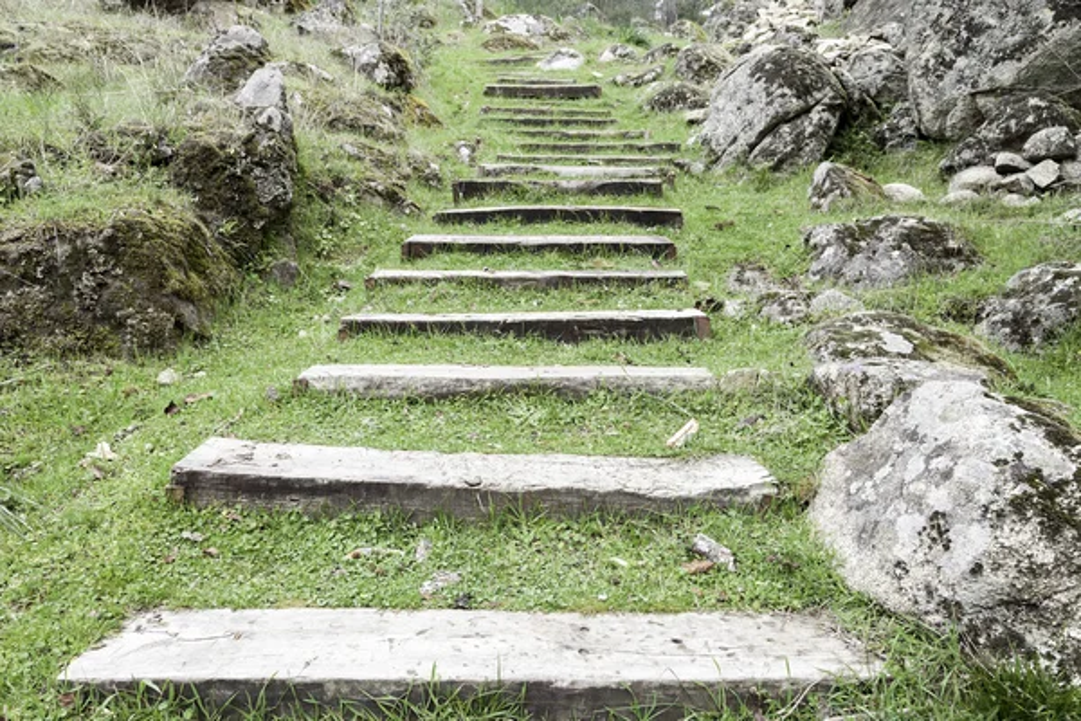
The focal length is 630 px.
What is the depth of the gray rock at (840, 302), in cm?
410.5
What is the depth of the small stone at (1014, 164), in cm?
538.7
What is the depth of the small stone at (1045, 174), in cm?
514.1
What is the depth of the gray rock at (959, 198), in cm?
527.7
